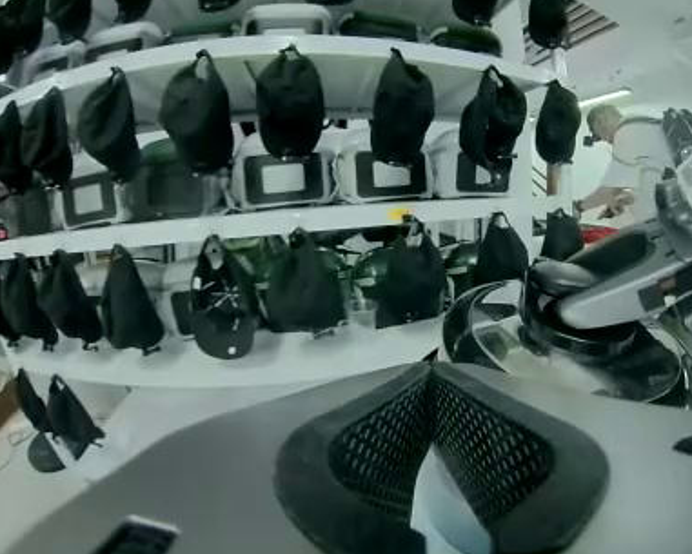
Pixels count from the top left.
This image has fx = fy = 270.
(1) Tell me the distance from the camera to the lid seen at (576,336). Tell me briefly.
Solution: The depth is 0.159 m.
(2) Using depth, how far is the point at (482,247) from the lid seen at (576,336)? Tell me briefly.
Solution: Roughly 0.574 m in a straight line.
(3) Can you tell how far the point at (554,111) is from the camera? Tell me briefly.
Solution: Around 0.524 m.
